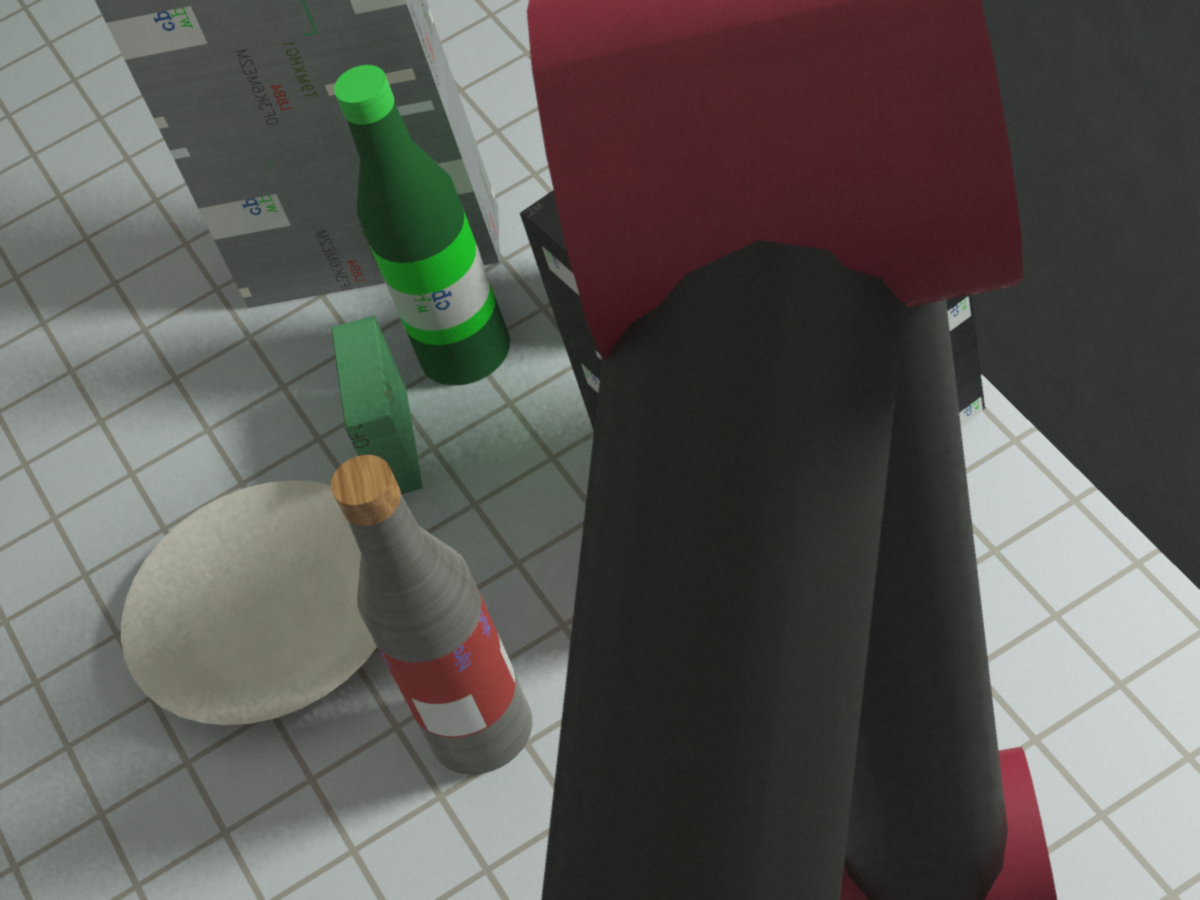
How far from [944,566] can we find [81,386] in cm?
92.4

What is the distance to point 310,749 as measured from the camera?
127.5 centimetres

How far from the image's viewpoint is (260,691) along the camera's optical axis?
4.257ft

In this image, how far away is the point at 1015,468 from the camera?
1292mm

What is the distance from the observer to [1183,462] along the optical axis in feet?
6.09

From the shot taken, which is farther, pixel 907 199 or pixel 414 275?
pixel 414 275

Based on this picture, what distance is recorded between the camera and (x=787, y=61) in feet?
1.63

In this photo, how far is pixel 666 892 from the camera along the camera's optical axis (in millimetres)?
504

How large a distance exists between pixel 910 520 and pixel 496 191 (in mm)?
911

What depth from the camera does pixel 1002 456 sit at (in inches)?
51.15

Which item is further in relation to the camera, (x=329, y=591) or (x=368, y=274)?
(x=368, y=274)

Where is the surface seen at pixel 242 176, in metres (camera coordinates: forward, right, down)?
(1.409, -0.223, -0.171)

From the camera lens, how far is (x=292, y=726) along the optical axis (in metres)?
1.29

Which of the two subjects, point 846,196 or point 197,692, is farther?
point 197,692

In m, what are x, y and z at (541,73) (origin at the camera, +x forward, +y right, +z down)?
(0.505, -0.013, -0.084)

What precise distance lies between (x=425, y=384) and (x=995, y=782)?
0.64m

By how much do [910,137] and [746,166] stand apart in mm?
36
